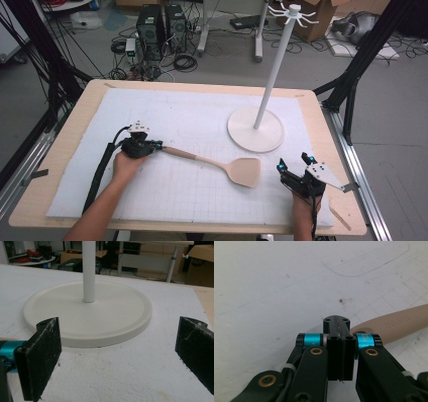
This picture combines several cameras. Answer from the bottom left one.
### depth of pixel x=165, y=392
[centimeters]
14.2 centimeters

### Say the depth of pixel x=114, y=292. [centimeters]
30.2 centimeters

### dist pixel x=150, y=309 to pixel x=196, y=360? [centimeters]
16.5 centimeters

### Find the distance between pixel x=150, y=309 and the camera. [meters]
0.243 meters

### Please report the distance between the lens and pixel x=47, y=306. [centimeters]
24.7 centimeters

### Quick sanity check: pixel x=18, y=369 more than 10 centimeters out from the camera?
No

